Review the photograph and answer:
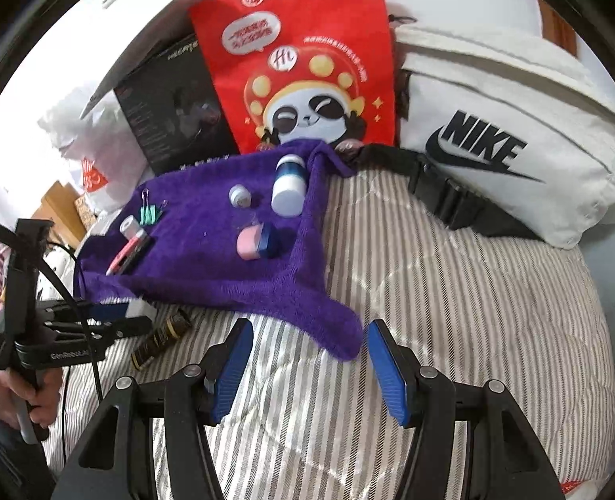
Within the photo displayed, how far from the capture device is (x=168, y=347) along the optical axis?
0.598ft

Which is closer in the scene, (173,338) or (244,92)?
(173,338)

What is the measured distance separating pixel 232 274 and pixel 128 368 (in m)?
0.15

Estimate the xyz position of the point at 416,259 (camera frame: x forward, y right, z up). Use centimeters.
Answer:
(19.7, 9.5, -0.8)

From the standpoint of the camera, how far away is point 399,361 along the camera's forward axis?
0.08m

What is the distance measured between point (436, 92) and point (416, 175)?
3.99 inches

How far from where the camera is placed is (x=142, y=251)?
26.8 centimetres

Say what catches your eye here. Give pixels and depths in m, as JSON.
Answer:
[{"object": "white Nike bag", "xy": [504, 150], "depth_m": 0.161}, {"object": "striped bedding", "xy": [444, 309], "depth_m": 0.161}, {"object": "red panda bag", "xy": [302, 71], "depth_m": 0.232}]

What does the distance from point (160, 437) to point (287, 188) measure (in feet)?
0.85

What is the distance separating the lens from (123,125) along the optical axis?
0.32 m

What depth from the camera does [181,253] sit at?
25.6 cm

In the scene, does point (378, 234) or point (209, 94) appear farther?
point (209, 94)

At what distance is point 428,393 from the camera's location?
2.39 inches

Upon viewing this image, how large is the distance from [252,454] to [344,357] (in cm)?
9.7

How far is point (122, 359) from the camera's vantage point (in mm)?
183

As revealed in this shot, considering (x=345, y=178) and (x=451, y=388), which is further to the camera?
(x=345, y=178)

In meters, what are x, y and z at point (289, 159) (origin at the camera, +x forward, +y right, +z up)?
(0.271, -0.021, 0.106)

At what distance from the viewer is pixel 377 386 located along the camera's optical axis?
0.14m
